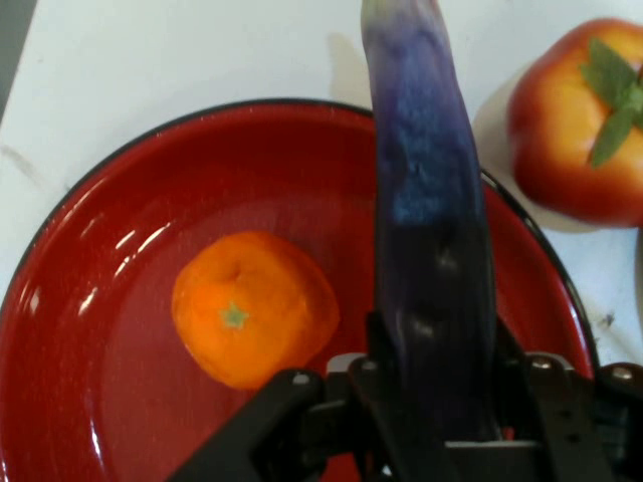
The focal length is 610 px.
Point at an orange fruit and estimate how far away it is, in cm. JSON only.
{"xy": [252, 306], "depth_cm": 23.5}
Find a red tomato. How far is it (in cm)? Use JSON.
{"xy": [579, 121], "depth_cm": 21.0}
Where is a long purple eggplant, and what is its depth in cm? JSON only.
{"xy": [426, 221], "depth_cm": 15.9}
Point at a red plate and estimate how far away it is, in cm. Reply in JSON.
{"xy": [111, 340], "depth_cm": 28.7}
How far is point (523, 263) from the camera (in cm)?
23.9
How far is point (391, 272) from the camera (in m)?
0.162
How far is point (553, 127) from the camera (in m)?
0.214
